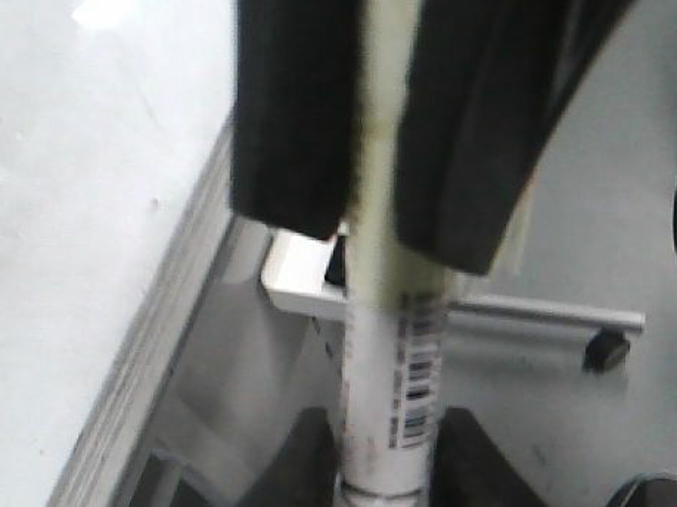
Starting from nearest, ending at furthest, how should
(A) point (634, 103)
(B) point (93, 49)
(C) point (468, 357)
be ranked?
1. (B) point (93, 49)
2. (C) point (468, 357)
3. (A) point (634, 103)

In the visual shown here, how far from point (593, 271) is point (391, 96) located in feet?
4.11

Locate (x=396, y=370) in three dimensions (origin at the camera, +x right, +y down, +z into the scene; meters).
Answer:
(0.008, 0.017, 0.106)

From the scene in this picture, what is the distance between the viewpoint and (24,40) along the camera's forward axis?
0.27 metres

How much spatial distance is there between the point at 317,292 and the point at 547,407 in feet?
2.64

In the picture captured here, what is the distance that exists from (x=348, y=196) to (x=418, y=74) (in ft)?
0.07

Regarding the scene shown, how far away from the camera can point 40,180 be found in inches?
10.27

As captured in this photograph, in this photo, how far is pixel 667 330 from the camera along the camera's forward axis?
1170mm

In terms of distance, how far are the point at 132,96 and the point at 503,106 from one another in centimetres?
23.3

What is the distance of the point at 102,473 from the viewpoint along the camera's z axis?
0.24m

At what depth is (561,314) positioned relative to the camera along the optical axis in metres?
1.18

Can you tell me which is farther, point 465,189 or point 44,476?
point 44,476

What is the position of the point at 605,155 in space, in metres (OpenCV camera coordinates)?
(0.523, -0.192, 1.400)

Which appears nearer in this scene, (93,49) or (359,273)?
(359,273)

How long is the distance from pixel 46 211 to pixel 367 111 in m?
0.20

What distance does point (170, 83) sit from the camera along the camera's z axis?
1.002ft

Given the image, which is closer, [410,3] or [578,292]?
[410,3]

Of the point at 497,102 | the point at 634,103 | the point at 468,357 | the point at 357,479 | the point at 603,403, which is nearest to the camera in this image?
the point at 497,102

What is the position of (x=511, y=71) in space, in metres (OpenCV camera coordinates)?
(0.020, -0.021, 0.085)

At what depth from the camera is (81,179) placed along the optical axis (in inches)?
10.64

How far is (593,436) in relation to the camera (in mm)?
1095

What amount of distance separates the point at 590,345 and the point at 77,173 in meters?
1.03

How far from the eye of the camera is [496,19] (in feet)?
0.26
